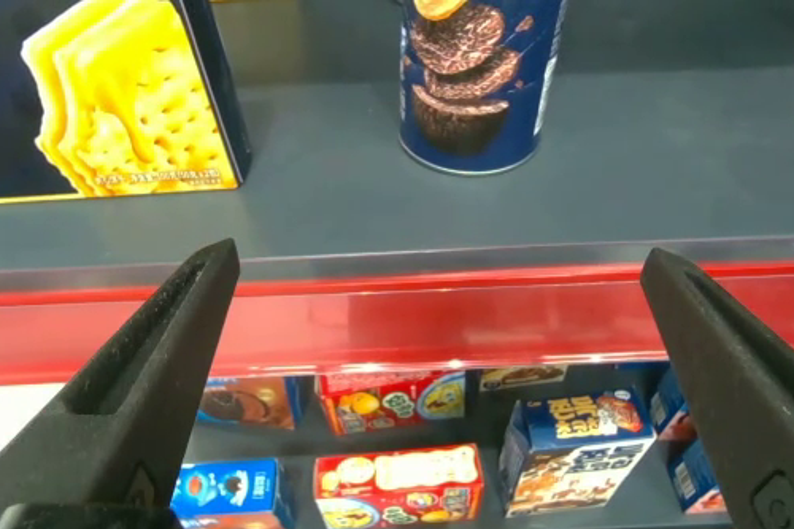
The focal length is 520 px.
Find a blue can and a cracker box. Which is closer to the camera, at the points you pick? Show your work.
Blue can: at (478, 42), depth ≈ 19.6 cm
Cracker box: at (389, 490), depth ≈ 41.3 cm
Depths: 19.6 < 41.3
Closer to the camera: blue can
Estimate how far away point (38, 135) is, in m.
0.214
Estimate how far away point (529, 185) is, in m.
0.234
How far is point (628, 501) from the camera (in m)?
0.489
